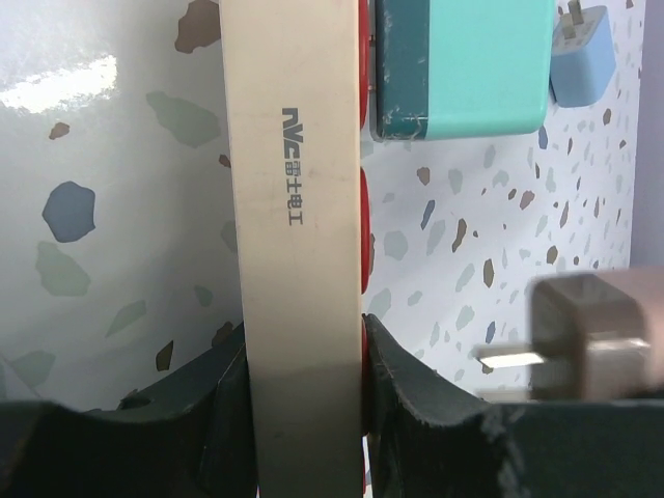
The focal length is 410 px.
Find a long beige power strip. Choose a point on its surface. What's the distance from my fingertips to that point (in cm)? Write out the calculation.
Where the fingertips would meet: at (316, 319), depth: about 14.8 cm
Long beige power strip: at (292, 61), depth: about 8.3 cm
Forward = object depth - fingertip depth = 8.3 - 14.8 = -6.5 cm
Right of the fingertips: about -0.1 cm
Down from the fingertips: about -6.4 cm
Distance = sqrt(forward^2 + right^2 + down^2) = sqrt((-6.5)^2 + (-0.1)^2 + (-6.4)^2) = 9.1 cm
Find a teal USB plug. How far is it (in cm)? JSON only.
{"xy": [582, 54], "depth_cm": 23.8}
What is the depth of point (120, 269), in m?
0.117
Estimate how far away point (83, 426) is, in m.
0.040
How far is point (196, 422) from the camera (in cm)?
6.4
